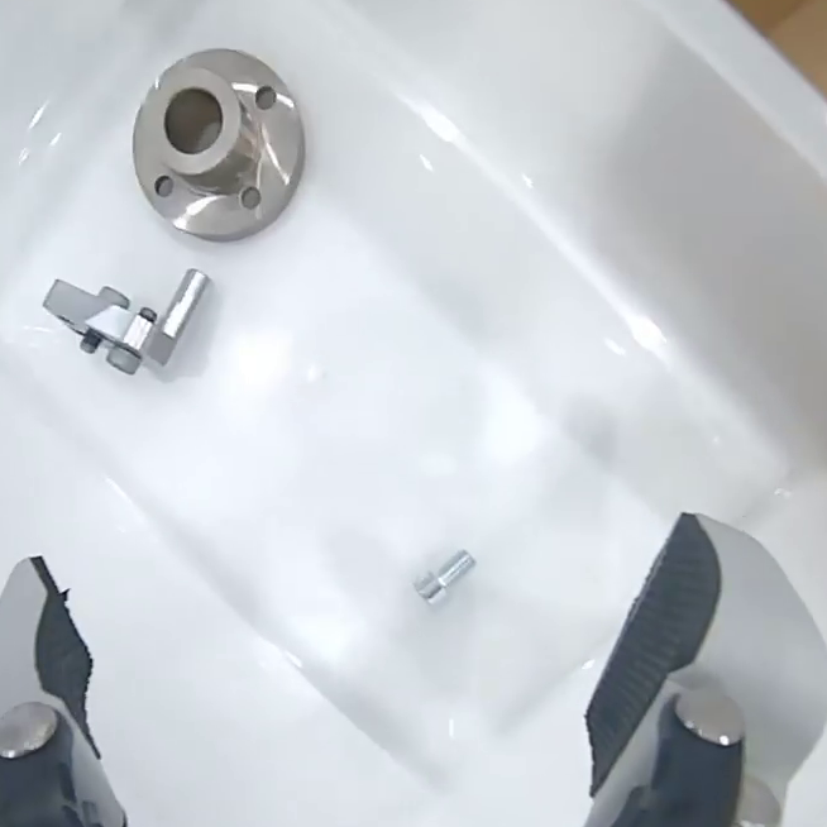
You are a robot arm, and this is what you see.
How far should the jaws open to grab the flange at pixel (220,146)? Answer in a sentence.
A gripper closing on the flange at pixel (220,146) needs an opening of about 0.058 m.
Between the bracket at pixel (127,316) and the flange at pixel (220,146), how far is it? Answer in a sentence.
In the real scene, the flange at pixel (220,146) and the bracket at pixel (127,316) are separated by 0.063 m, point to point.
